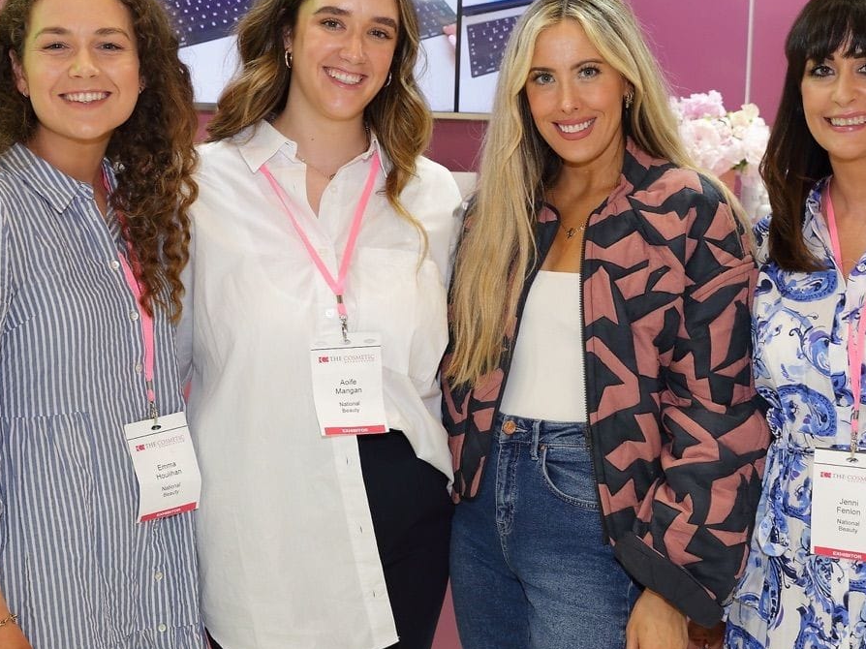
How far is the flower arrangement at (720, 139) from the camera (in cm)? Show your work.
Endpoints: (711, 90), (740, 169)
True size: about 26.7 cm
Apparent size = sqrt((740 - 711)^2 + (169 - 90)^2) = 84 px
Focal length: about 1110 px
Distance = focal length * true size / apparent size = 1110 * 26.7 / 84 = 352.8 cm
